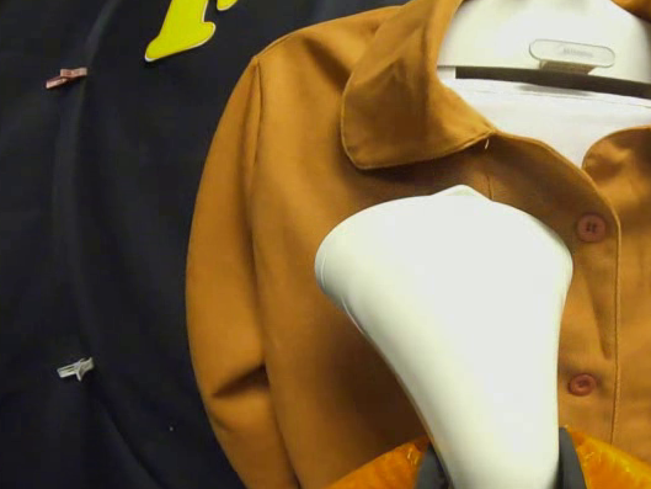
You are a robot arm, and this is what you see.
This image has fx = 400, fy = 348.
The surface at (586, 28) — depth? Approx. 6.2in.
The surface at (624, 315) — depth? Approx. 6.1in.
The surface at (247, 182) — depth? Approx. 9.4in.
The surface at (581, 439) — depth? Approx. 3.9in.
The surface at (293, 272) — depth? Approx. 8.9in.
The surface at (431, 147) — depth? Approx. 6.9in.
